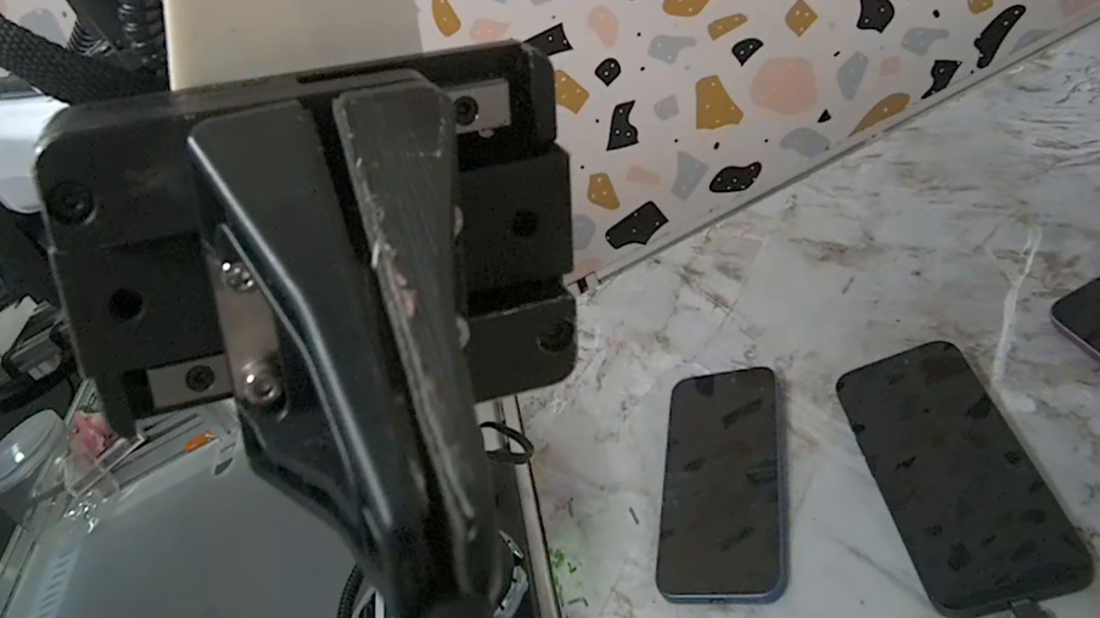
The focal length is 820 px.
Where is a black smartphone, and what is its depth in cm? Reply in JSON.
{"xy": [991, 539], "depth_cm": 39.6}
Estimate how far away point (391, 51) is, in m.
0.154
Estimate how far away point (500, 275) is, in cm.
17.5
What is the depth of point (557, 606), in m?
0.494
